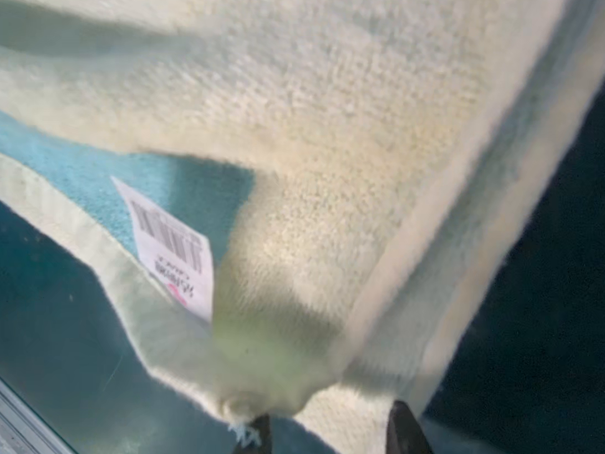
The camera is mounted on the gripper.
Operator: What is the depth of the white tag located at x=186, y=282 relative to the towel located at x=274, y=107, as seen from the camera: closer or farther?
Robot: farther
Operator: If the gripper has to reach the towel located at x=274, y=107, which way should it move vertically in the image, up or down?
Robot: up
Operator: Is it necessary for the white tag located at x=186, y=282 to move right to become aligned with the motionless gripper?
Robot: Yes
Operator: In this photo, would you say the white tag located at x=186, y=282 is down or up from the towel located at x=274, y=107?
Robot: down
